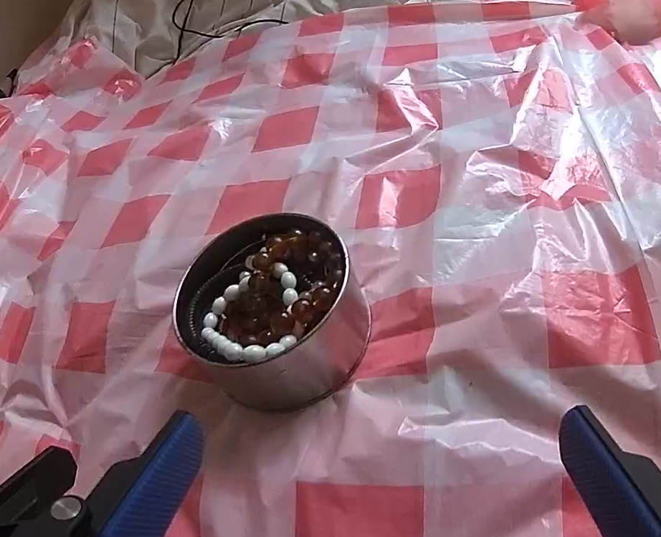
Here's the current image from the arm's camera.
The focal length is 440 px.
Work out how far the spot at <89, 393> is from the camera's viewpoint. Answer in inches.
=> 10.5 in
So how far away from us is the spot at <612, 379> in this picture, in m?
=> 0.161 m
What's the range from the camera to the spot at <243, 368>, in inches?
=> 7.6 in
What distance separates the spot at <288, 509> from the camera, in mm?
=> 176 mm
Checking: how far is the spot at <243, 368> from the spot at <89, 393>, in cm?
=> 15.4 cm
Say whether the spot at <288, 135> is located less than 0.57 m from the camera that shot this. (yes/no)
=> yes
